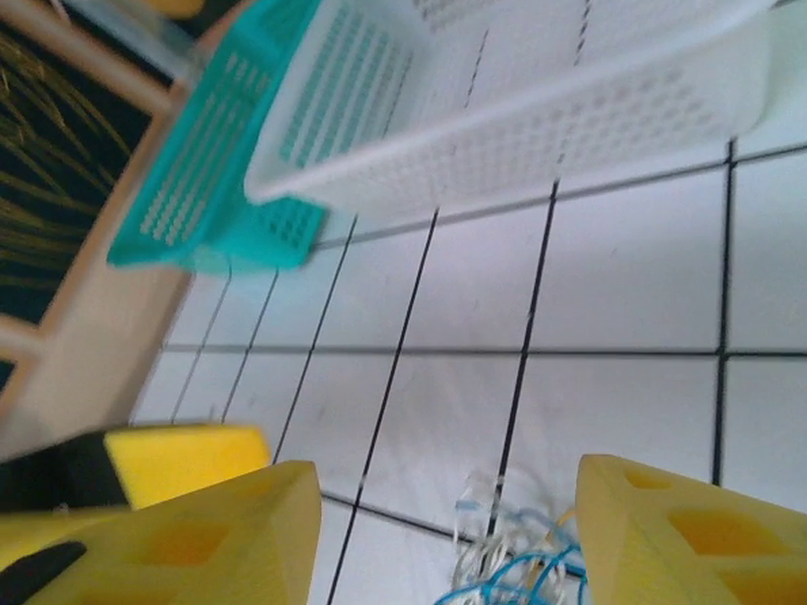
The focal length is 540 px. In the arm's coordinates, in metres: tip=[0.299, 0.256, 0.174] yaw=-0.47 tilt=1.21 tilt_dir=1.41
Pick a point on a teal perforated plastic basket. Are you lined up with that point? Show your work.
Teal perforated plastic basket: pixel (212, 232)
Where the gripper would land if lowered vertically: (726, 588)
Gap right in the picture: about -0.255 m
Gap up in the picture: about 0.245 m
Picture right, in the arm's axes = (cos(yaw), sin(yaw)) = (cos(-0.47), sin(-0.47)) = (0.892, -0.453)
Picture up, in the arm's axes = (-sin(yaw), cos(yaw)) = (0.453, 0.892)
Move = gap right * picture right + gap up * picture up = -0.255 * (0.892, -0.453) + 0.245 * (0.453, 0.892) = (-0.116, 0.334) m
Target = tip + move = (0.299, 0.256) + (-0.116, 0.334) = (0.183, 0.590) m
Length of the move = sqrt((-0.116)^2 + 0.334^2) = 0.354 m
Lined up (within 0.02 m)? 0.354 >= 0.02, so no
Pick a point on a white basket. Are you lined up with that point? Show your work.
White basket: pixel (448, 79)
Where the gripper would land if lowered vertically: (726, 588)
Gap right in the picture: about -0.097 m
Gap up in the picture: about 0.394 m
Picture right, in the arm's axes = (cos(yaw), sin(yaw)) = (cos(-0.47), sin(-0.47)) = (0.892, -0.453)
Picture up, in the arm's axes = (-sin(yaw), cos(yaw)) = (0.453, 0.892)
Move = gap right * picture right + gap up * picture up = -0.097 * (0.892, -0.453) + 0.394 * (0.453, 0.892) = (0.092, 0.395) m
Target = tip + move = (0.299, 0.256) + (0.092, 0.395) = (0.391, 0.651) m
Length of the move = sqrt(0.092^2 + 0.395^2) = 0.406 m
Lined up (within 0.02 m)? 0.406 >= 0.02, so no
